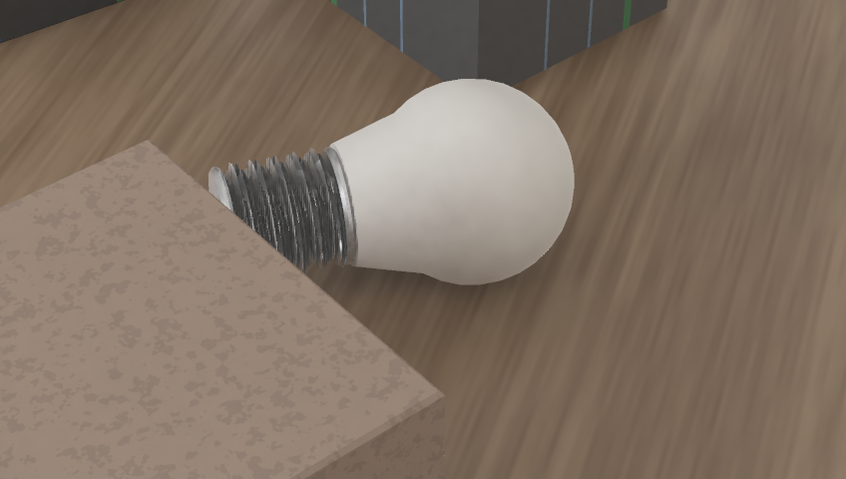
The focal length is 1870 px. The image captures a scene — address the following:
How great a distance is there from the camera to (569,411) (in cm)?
37.5

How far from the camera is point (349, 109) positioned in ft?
1.483

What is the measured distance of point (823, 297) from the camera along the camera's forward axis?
1.315 feet

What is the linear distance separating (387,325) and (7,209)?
0.101m

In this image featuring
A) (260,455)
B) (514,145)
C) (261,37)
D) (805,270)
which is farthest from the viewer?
(261,37)

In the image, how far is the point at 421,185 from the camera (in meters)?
0.377

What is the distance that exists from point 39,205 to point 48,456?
0.059 m

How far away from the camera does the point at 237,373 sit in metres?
0.290

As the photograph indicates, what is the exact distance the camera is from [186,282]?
30.5 cm

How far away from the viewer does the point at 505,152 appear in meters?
0.376

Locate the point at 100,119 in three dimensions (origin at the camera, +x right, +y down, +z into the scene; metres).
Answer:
(-0.077, -0.029, 0.449)

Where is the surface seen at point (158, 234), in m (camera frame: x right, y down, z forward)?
(-0.045, -0.001, 0.315)

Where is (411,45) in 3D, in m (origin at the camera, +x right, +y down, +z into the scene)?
(-0.003, -0.048, 0.464)

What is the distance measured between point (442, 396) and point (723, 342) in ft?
0.392

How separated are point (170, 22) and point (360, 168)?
121 millimetres

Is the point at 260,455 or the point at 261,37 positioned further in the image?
the point at 261,37

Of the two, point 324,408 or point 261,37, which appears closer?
point 324,408

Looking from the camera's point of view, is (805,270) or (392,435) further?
(805,270)

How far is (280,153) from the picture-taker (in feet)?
1.440

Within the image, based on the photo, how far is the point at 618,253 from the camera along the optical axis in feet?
1.351

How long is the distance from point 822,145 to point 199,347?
200 mm

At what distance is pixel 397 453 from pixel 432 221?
0.098 m

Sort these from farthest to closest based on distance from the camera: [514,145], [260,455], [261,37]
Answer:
[261,37] > [514,145] > [260,455]
